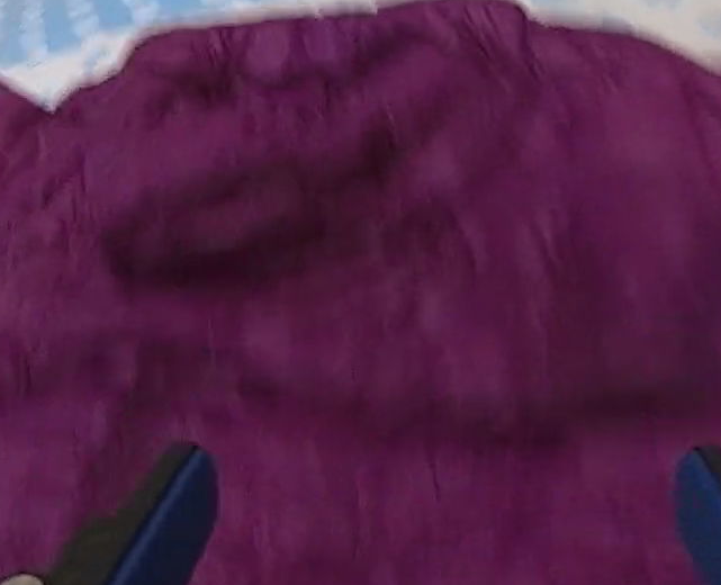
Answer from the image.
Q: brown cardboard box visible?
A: no
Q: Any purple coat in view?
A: yes
